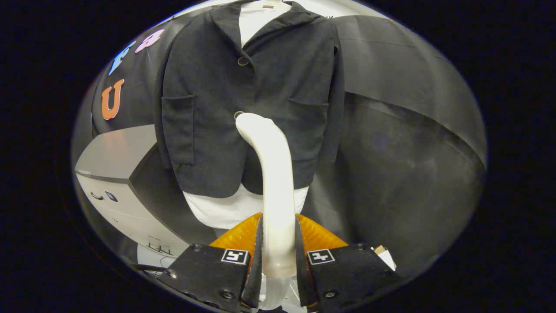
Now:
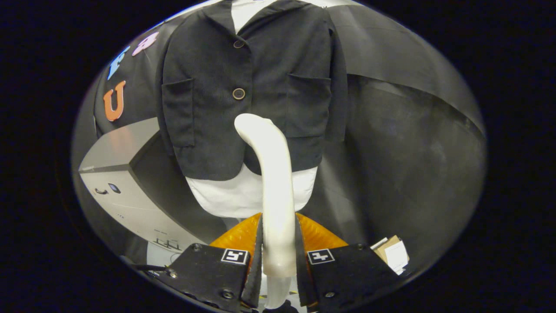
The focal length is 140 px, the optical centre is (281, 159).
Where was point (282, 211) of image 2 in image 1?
moved
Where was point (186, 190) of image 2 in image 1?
[182, 201]
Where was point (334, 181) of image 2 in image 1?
[323, 195]
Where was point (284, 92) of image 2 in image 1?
[283, 117]
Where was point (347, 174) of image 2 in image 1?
[336, 189]
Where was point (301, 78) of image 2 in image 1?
[300, 104]
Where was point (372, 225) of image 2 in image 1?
[358, 236]
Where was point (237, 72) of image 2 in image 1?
[240, 94]
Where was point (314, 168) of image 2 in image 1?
[306, 188]
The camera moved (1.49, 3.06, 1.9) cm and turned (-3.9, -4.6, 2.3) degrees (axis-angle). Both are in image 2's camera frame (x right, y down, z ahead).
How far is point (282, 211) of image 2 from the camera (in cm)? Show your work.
Same point in image 1: it moved, so can't triangulate
Depth by eye: about 11.1 cm
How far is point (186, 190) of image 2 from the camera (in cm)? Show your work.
Same point in image 1: (182, 201)
Lens distortion: too large to triangulate
Depth by eye: about 35.4 cm
